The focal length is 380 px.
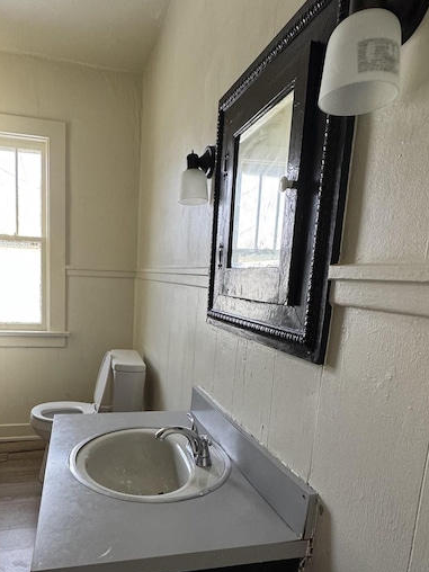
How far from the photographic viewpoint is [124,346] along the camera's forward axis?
9.39ft

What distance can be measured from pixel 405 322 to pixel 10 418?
2768mm

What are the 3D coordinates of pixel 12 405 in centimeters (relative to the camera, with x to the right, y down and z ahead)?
(-149, 89, 255)

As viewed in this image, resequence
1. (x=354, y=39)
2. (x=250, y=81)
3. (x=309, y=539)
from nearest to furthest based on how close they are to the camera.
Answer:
(x=354, y=39)
(x=309, y=539)
(x=250, y=81)

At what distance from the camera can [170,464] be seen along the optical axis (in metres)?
1.22

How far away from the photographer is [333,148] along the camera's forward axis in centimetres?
83

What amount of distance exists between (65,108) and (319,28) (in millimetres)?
2279

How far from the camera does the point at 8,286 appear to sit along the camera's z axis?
261 cm

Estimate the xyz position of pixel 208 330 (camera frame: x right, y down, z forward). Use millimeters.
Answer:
(-30, 171, 1394)

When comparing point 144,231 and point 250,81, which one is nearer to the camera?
point 250,81

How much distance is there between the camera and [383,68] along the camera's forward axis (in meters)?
0.62

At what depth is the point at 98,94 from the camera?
2762 millimetres

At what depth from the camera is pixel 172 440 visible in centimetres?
124

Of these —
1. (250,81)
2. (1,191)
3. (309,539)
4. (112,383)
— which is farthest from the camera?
(1,191)

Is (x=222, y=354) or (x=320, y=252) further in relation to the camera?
(x=222, y=354)

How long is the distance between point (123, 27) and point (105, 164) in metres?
0.79

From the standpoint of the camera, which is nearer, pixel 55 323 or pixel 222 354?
pixel 222 354

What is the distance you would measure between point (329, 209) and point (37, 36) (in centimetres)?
244

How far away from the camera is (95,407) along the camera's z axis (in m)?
2.29

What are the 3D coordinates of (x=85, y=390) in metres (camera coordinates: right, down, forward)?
(-1.00, 0.81, 2.76)

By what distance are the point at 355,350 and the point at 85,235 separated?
7.81 ft

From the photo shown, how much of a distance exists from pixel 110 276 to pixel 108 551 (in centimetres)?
229

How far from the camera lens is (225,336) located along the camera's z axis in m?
1.25
